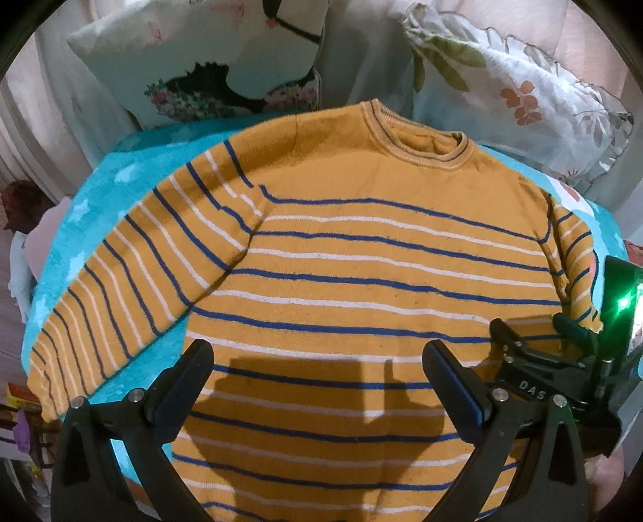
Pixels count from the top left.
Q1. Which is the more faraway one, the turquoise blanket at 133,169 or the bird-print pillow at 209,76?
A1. The turquoise blanket

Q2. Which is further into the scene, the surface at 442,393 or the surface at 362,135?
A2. The surface at 362,135

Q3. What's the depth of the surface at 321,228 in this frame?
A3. Roughly 218mm

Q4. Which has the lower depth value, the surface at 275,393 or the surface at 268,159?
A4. The surface at 275,393

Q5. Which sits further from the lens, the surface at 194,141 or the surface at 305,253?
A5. The surface at 194,141

